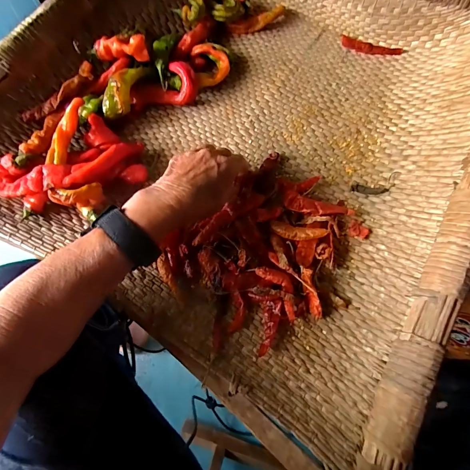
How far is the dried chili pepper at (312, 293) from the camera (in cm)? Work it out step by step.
Edges: (305, 268), (317, 319)
Physical size ≈ 6.0 cm
Size in the image = √((317 - 305)² + (319 - 268)²) = 52 px
Focal length ≈ 300 px
Distance from the camera = focal length · physical size / size in the image = 300 · 6.0 / 52 = 34.6 cm
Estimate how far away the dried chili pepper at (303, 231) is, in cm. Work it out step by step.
Edges: (270, 224), (328, 233)
Physical size ≈ 7.1 cm
Size in the image = √((328 - 270)² + (233 - 224)²) = 59 px
Distance from the camera = focal length · physical size / size in the image = 300 · 7.1 / 59 = 36.1 cm
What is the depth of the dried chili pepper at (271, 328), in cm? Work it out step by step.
Edges: (268, 300), (264, 355)
Physical size ≈ 6.1 cm
Size in the image = √((268 - 264)² + (355 - 300)²) = 55 px
Distance from the camera = focal length · physical size / size in the image = 300 · 6.1 / 55 = 33.3 cm
